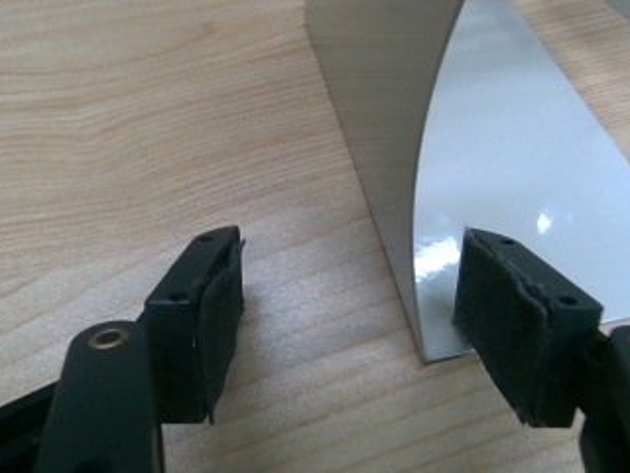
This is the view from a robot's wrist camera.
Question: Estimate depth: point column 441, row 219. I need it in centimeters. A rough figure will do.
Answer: 12 cm

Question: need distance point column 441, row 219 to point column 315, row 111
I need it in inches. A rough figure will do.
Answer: 2 in

